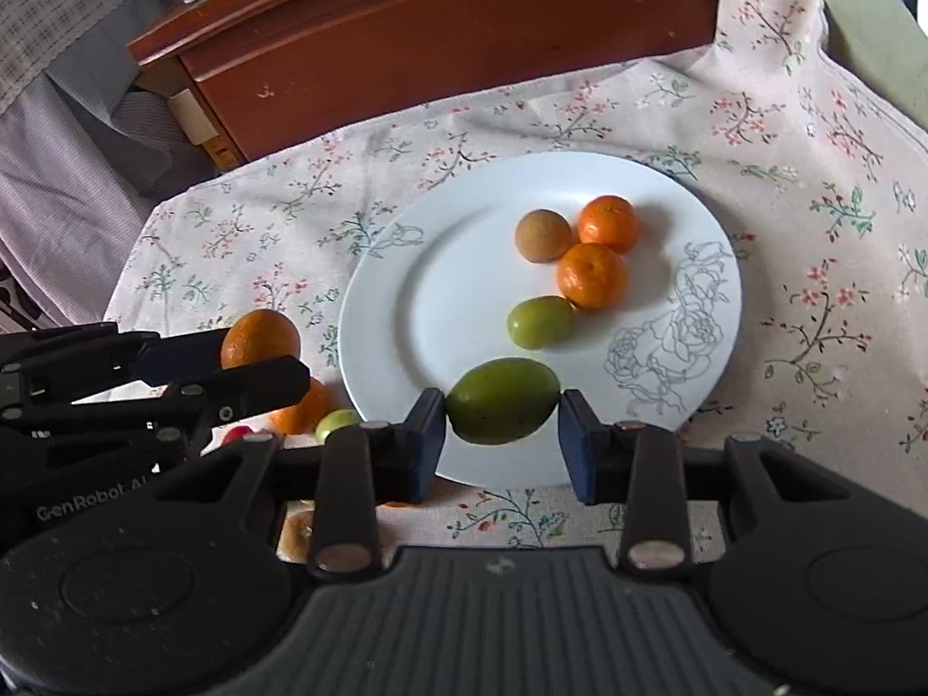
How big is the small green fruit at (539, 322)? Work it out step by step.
True size ≈ 3.2 cm
Edges: (508, 331), (575, 313)
Apparent size = √((575 - 508)² + (331 - 313)²) = 69 px
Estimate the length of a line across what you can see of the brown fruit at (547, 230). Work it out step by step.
True size ≈ 2.9 cm
Edges: (522, 256), (562, 216)
Apparent size = √((562 - 522)² + (256 - 216)²) = 57 px
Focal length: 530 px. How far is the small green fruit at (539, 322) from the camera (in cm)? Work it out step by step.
Depth = focal length × true size / apparent size = 530 × 3.2 / 69 = 24.6 cm
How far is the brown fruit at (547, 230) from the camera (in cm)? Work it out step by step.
Depth = focal length × true size / apparent size = 530 × 2.9 / 57 = 27.0 cm
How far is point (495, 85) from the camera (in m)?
0.388
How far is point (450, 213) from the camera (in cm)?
31.7
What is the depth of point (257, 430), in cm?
27.4
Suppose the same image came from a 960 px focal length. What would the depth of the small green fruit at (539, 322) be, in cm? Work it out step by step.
Depth = focal length × true size / apparent size = 960 × 3.2 / 69 = 44.5 cm
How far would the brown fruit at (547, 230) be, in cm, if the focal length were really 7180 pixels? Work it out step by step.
Depth = focal length × true size / apparent size = 7180 × 2.9 / 57 = 365.3 cm
